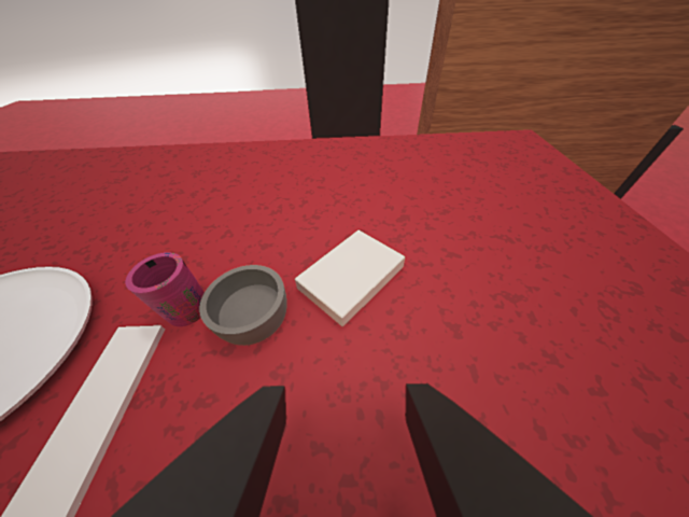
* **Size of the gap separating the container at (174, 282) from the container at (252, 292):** 0.3 inches
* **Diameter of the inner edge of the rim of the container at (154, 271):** 1.1 inches
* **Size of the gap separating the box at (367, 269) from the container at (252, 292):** 0.4 inches
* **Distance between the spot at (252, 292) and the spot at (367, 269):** 3.9 inches
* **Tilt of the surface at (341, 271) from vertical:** 90°
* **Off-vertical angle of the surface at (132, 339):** 90°
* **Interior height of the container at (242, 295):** 0.8 inches
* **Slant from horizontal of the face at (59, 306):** 0°
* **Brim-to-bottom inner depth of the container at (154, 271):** 1.8 inches
